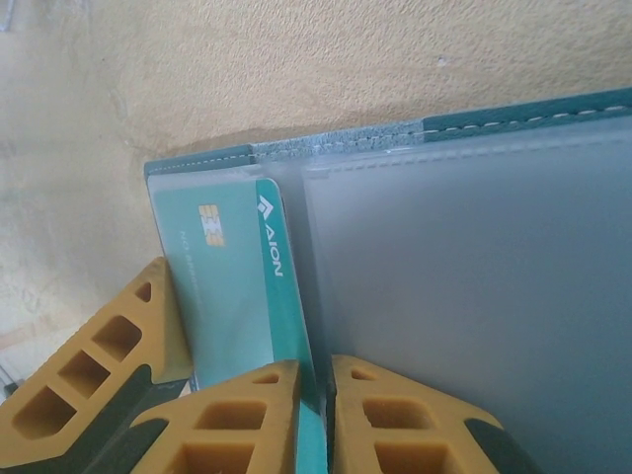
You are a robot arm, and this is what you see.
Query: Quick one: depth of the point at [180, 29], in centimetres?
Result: approximately 10.7cm
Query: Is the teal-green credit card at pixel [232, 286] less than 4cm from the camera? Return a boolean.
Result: false
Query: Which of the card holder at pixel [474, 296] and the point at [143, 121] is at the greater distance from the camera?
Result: the point at [143, 121]
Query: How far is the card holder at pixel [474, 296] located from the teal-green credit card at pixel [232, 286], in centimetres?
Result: approximately 6.3cm
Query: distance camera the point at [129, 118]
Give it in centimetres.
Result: approximately 13.5cm
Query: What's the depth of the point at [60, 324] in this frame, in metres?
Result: approximately 0.260m
